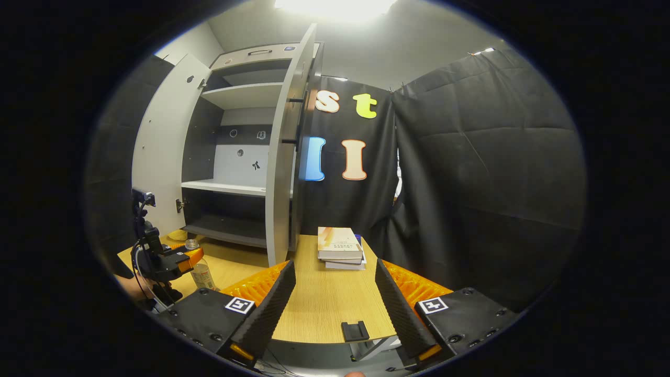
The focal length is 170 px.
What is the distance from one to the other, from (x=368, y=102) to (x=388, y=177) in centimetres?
69.0

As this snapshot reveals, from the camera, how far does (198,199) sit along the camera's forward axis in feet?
1.956

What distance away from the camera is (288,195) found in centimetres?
47.6

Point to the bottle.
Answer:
[201,271]

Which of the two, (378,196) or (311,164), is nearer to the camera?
(311,164)

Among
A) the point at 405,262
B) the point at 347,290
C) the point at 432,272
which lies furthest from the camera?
the point at 405,262

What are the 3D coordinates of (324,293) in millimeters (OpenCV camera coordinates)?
(-38, 379, 458)

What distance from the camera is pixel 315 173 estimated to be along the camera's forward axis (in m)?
0.941

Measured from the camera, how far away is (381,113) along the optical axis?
114.3 cm

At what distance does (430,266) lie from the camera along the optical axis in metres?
0.729

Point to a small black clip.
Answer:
(354, 331)

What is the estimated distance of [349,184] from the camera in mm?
1066

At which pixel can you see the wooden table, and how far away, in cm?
(314,304), 40.0 cm

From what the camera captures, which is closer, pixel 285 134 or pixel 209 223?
pixel 285 134

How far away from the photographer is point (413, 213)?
94.0cm

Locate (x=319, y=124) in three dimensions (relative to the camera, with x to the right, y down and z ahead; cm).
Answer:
(-10.8, -49.8, 99.9)

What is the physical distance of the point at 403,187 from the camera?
109.5cm

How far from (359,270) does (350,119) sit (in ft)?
3.473

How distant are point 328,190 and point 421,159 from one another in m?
0.611

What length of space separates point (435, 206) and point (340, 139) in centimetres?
74.3
